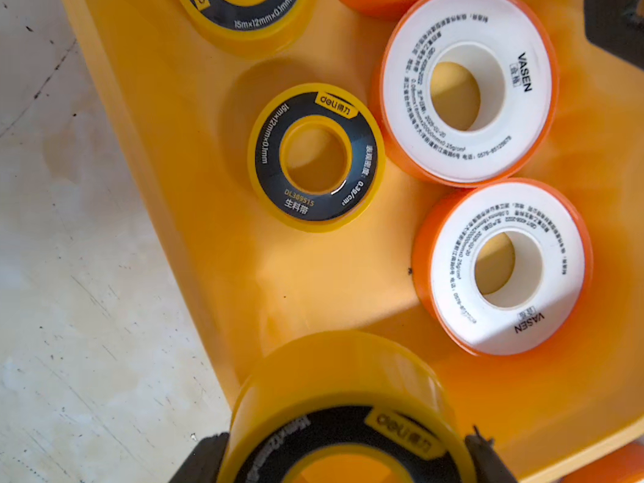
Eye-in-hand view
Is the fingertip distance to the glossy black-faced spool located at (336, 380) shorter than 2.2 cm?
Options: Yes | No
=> No
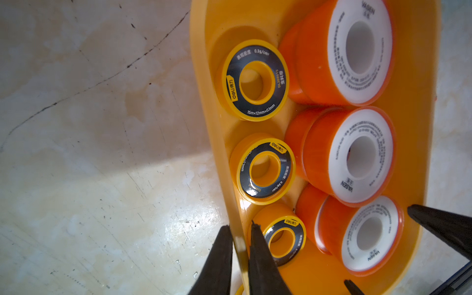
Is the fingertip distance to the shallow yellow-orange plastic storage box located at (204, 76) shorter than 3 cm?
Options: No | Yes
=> No
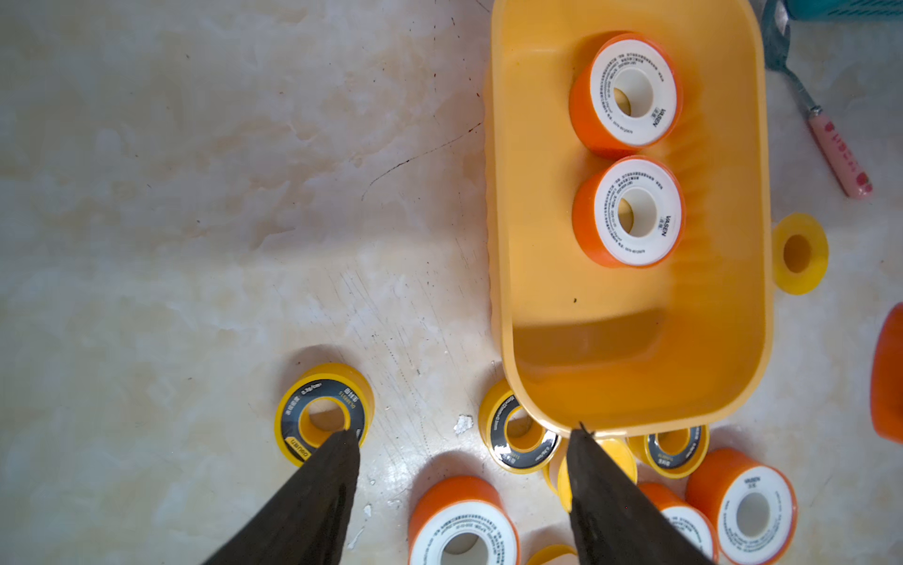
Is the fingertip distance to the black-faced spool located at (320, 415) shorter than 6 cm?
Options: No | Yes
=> No
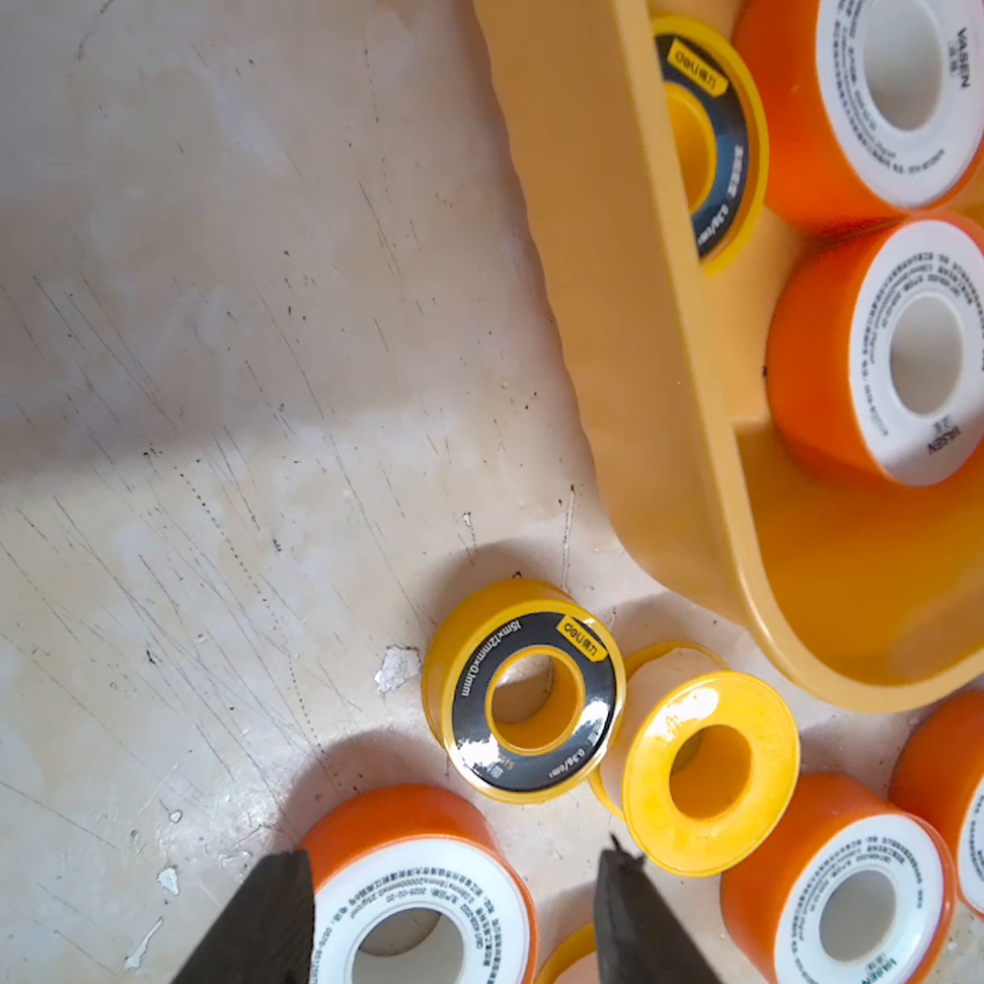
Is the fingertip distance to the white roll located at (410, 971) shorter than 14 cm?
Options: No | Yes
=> Yes
